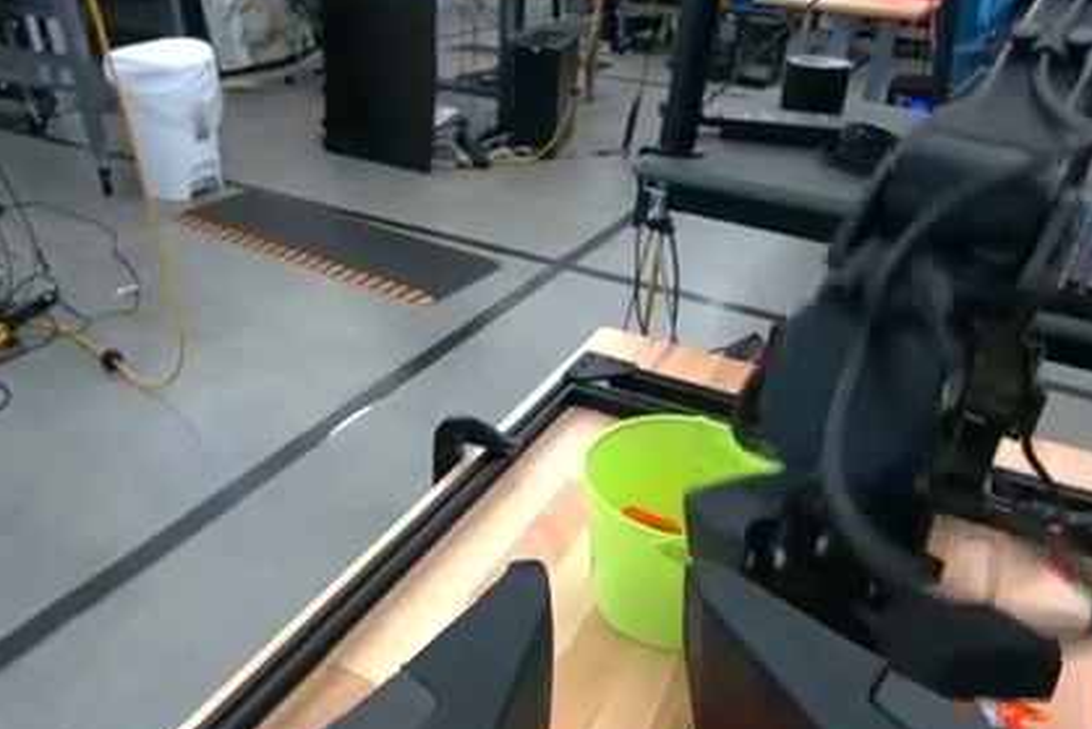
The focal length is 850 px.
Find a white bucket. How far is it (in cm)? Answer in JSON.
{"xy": [160, 71], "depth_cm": 355.0}
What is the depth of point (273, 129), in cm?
492.4
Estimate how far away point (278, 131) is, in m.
4.877
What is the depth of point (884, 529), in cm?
30.7
